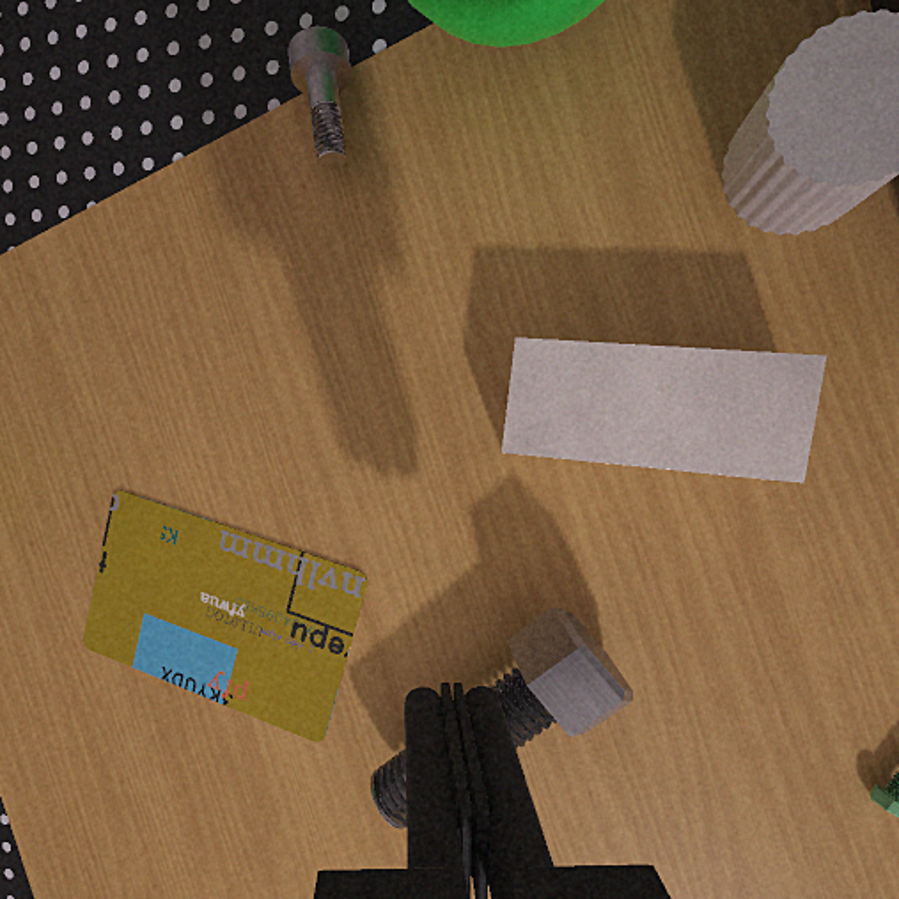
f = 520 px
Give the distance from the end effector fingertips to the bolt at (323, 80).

15.3 centimetres

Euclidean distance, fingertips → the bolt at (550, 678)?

2.4 centimetres

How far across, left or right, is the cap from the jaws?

6.9 centimetres to the right

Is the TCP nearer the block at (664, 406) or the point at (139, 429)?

the block at (664, 406)

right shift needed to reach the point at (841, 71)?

yes

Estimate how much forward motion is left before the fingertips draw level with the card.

5.2 centimetres

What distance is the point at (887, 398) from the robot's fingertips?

12.2 centimetres

